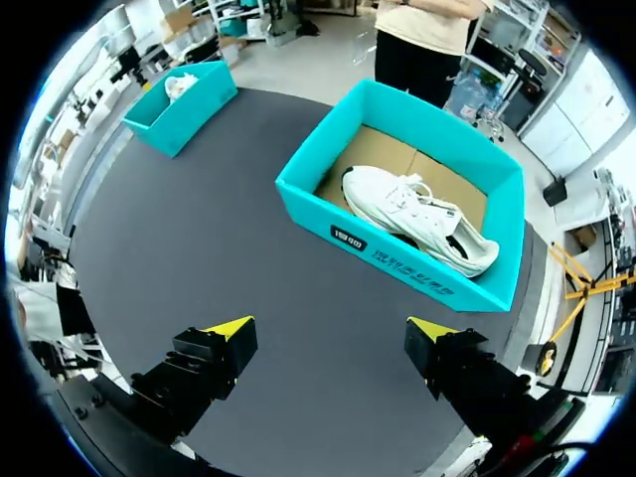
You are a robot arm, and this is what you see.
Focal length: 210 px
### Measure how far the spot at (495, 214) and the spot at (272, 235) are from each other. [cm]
About 45.9 centimetres

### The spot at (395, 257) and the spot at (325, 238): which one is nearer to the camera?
The spot at (395, 257)

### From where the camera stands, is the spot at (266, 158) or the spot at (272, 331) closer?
The spot at (272, 331)

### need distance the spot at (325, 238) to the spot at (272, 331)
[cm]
About 18.9 centimetres

